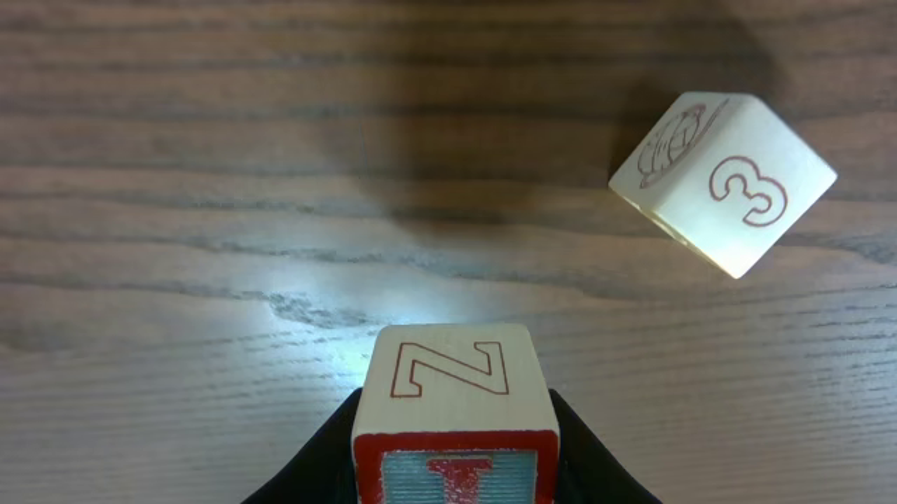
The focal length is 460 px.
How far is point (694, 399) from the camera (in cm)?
15.3
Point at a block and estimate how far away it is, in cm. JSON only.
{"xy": [723, 175], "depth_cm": 9.5}
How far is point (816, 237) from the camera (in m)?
0.134
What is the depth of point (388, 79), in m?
0.114
